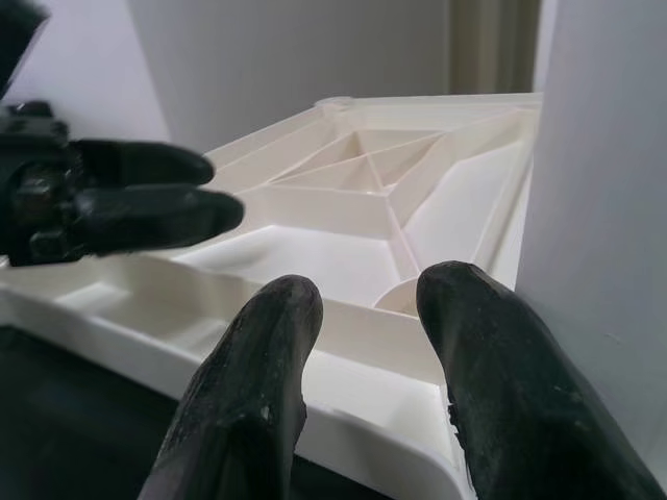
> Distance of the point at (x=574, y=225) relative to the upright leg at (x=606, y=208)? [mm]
I'd say 7 mm.
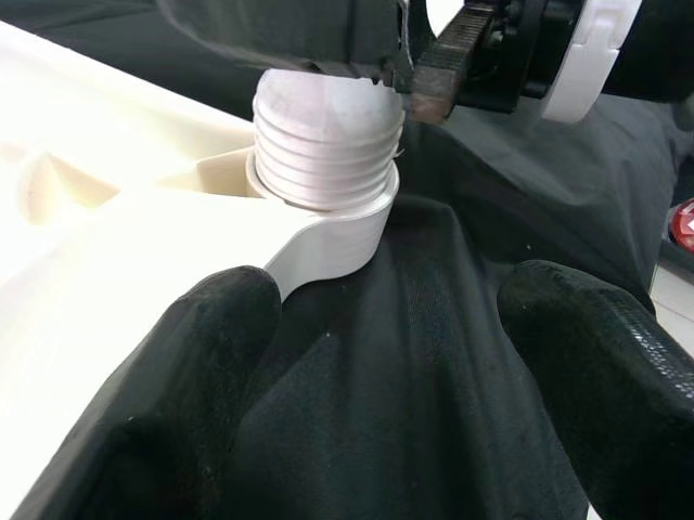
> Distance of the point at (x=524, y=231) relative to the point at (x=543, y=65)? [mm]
I'd say 130 mm.
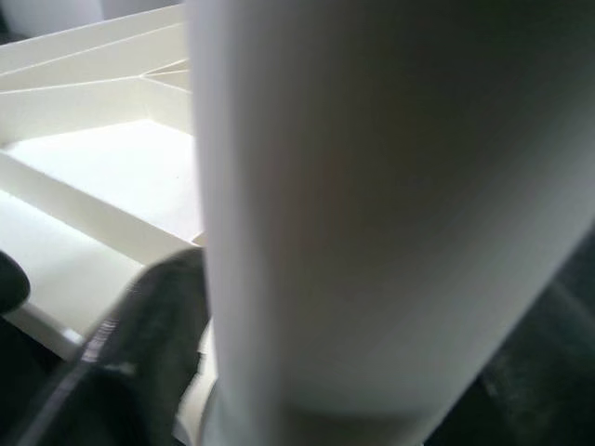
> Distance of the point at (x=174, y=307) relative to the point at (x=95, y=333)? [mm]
I'd say 15 mm.
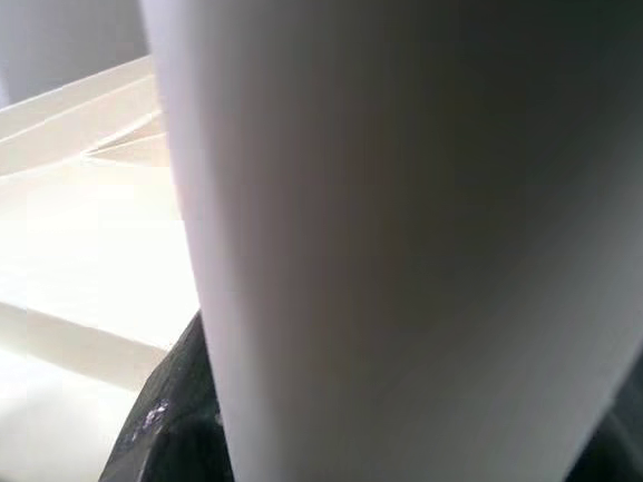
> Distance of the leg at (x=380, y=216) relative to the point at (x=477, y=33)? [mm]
I'd say 18 mm.
